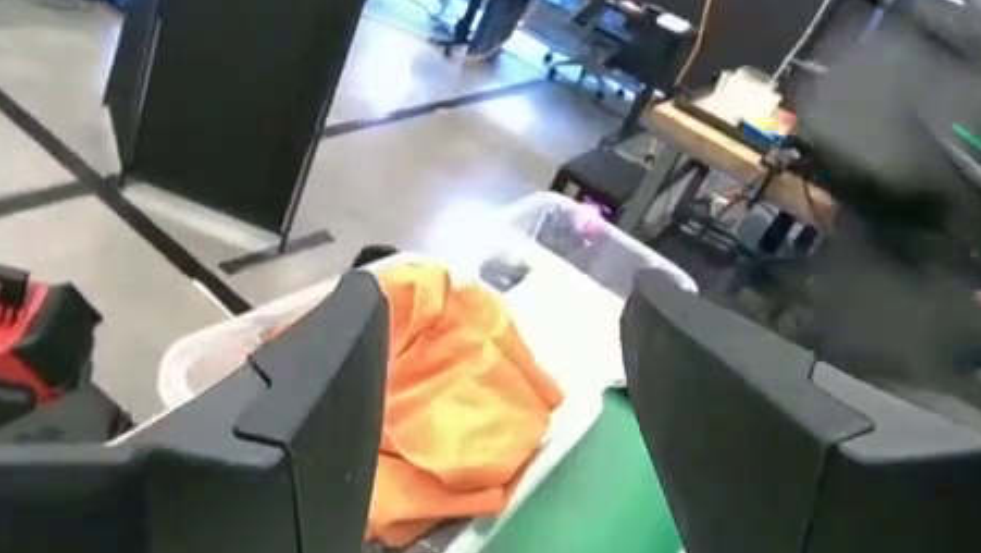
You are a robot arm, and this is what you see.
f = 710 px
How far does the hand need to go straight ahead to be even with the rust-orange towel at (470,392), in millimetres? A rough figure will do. 254 mm
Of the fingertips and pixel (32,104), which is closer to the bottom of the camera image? the fingertips
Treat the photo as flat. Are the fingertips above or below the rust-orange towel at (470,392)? above
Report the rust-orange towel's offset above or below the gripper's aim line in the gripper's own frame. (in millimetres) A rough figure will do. 203 mm down
